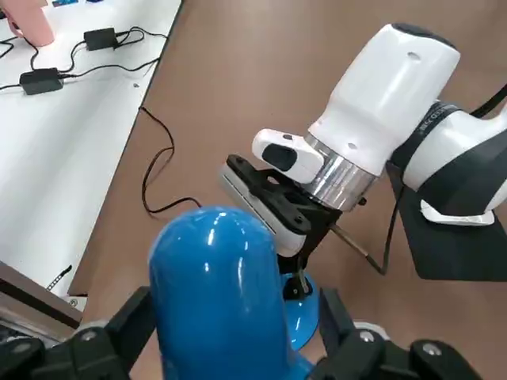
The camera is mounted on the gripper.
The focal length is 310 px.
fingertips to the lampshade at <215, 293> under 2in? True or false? True.
